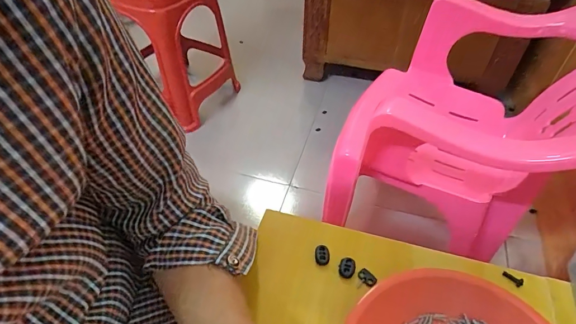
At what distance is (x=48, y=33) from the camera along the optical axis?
17.0 cm

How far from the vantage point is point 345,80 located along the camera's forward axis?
132.1 centimetres

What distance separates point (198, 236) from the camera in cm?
32.0

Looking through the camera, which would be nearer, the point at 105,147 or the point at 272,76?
the point at 105,147

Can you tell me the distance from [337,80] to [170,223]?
43.32 inches

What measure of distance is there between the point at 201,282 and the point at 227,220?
0.067m

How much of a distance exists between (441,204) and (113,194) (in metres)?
0.586

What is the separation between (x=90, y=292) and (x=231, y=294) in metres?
0.109

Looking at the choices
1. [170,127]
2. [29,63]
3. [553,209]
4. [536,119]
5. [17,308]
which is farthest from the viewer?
[553,209]

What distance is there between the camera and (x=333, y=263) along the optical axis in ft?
1.223

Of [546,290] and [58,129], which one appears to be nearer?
[58,129]

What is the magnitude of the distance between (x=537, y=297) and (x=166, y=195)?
35.6 cm

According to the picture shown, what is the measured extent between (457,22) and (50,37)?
0.809 m

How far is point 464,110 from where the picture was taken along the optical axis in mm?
880

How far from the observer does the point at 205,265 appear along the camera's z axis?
304 millimetres

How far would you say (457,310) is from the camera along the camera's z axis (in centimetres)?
33.4

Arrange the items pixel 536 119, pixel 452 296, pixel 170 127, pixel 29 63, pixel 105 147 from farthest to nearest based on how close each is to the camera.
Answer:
pixel 536 119, pixel 452 296, pixel 170 127, pixel 105 147, pixel 29 63

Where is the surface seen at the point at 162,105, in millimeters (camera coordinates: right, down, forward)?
(-95, -43, 279)

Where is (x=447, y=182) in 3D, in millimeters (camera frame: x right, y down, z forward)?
(304, 40, 701)

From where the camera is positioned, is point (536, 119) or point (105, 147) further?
point (536, 119)

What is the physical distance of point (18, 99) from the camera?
17.2 cm

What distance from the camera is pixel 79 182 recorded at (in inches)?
8.15

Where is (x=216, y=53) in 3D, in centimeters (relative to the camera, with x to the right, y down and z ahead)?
(-25.8, -39.4, 133.0)
